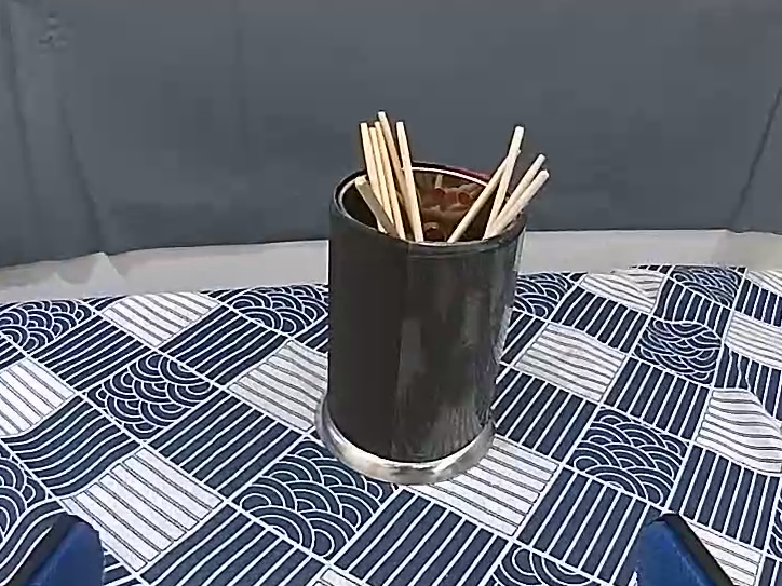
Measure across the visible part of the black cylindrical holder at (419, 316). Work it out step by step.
Real size ≈ 9.9 cm
Edges: (330, 321), (502, 346)
Apparent size = √((502 - 330)² + (346 - 321)²) = 174 px
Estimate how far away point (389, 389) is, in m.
0.37
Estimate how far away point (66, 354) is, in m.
0.48
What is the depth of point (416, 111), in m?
0.56
